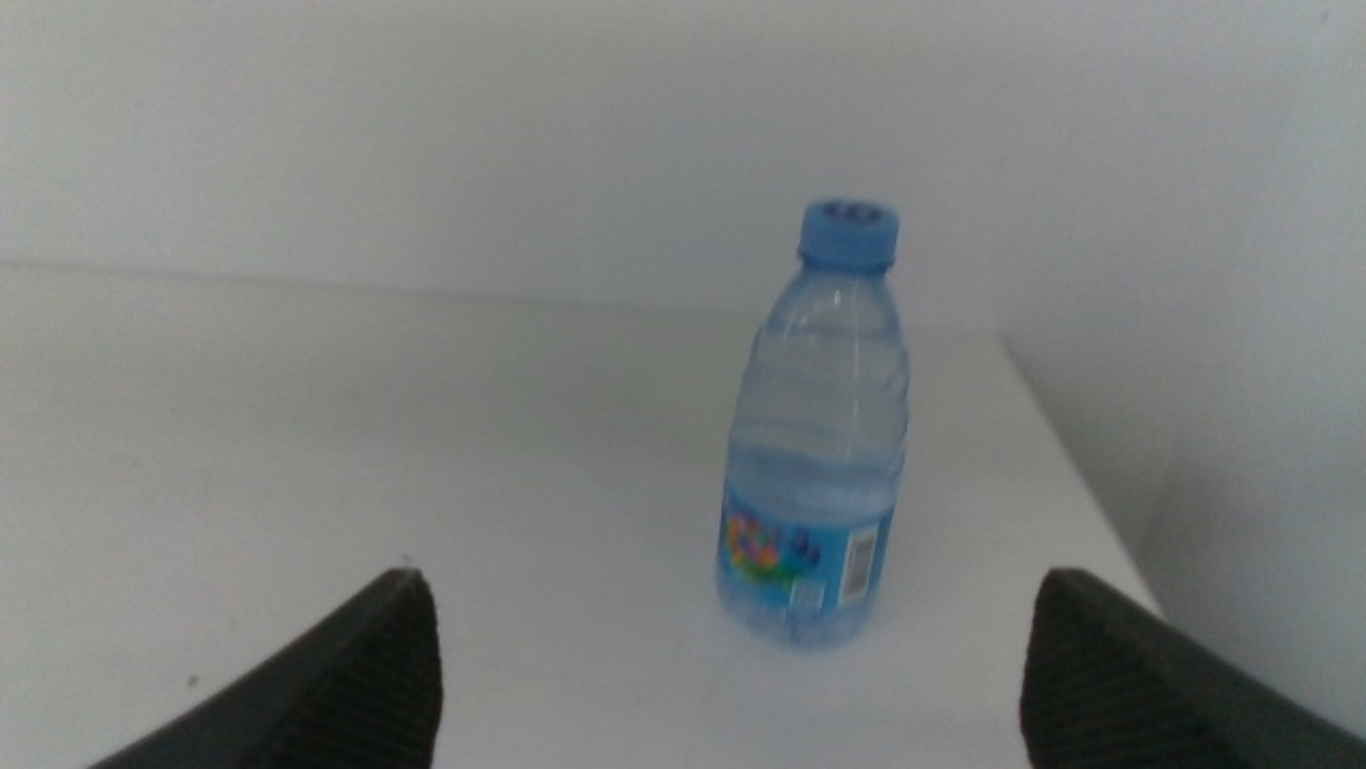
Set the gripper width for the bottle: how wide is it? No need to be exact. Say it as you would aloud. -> six centimetres
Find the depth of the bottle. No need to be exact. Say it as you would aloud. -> thirty-three centimetres
